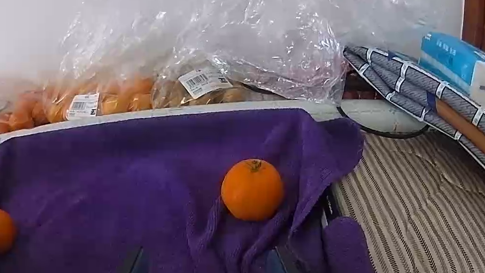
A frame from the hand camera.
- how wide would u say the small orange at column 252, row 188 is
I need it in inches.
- about 1.6 inches
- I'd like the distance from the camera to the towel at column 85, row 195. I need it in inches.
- about 10.0 inches
